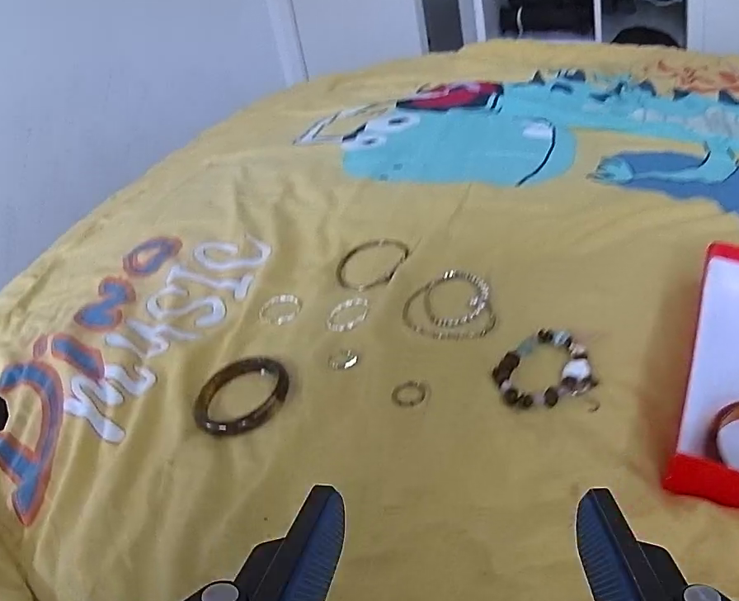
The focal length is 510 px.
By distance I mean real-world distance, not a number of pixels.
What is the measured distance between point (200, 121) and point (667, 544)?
7.217 ft

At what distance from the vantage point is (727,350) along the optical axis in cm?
28.6

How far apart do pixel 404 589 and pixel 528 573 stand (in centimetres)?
6.2

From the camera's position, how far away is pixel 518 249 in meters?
0.431

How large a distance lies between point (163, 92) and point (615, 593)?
7.023 feet

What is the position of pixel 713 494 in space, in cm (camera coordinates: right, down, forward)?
(17.6, 9.7, 20.5)

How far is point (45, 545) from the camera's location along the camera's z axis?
28.5cm

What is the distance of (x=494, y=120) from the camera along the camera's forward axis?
0.713m

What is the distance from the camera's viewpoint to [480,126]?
70.1 cm

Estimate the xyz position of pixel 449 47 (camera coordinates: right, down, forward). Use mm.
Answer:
(289, -1063, 1926)

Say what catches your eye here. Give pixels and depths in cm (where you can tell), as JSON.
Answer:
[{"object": "thin gold hoop", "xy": [373, 262]}, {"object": "dark brown bangle", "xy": [242, 396]}, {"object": "yellow dinosaur-print bedspread", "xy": [449, 547], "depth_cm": 23.6}, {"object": "beaded bracelet", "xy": [544, 377]}]

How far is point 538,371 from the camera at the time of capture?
0.320m

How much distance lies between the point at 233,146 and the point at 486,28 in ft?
3.322

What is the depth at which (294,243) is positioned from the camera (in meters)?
0.535

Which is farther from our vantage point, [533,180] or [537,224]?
[533,180]

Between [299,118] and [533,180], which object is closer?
[533,180]

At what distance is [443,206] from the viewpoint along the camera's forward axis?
0.522 m
